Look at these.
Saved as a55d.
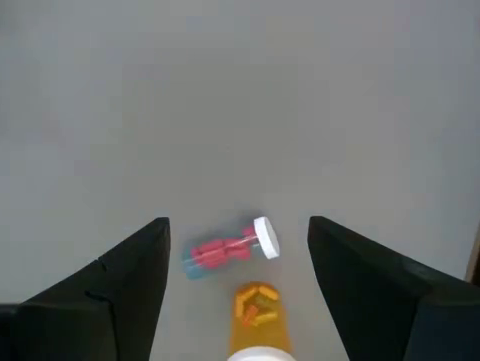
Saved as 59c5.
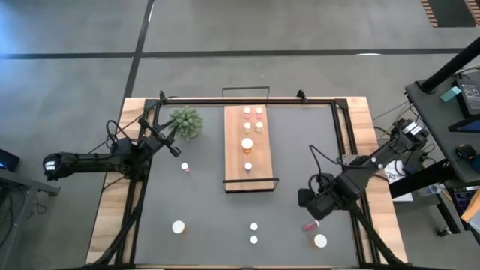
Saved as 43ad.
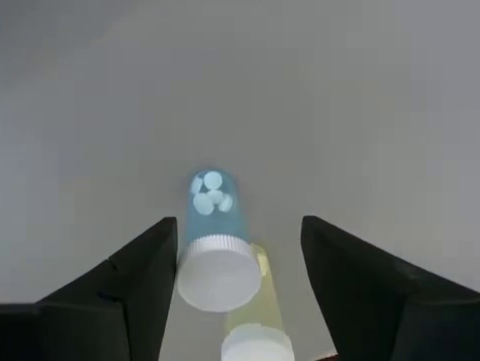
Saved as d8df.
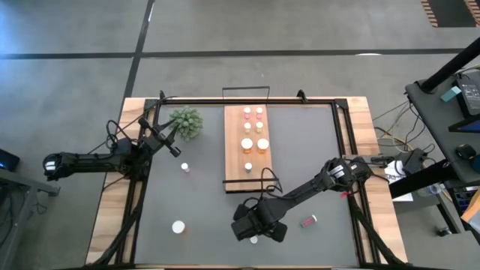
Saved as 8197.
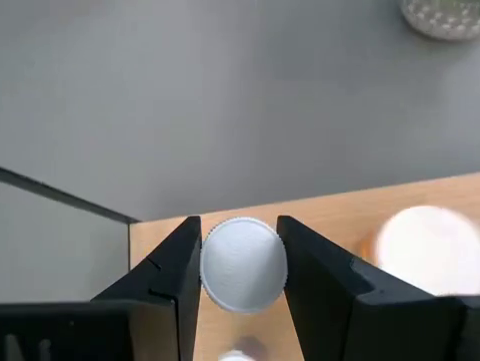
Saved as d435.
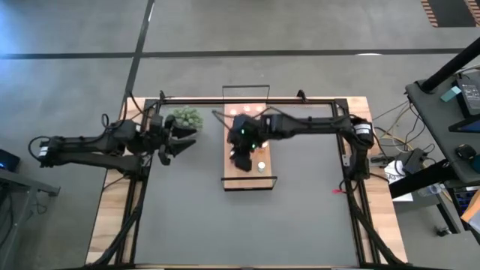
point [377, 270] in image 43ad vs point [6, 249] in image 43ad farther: Point [6, 249] in image 43ad
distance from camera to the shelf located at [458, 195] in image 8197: 21.3 cm
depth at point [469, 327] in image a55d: 5.0 cm
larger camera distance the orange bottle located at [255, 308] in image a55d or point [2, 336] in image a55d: The orange bottle located at [255, 308] in image a55d
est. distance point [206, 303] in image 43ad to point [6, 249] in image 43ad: 13.4 cm
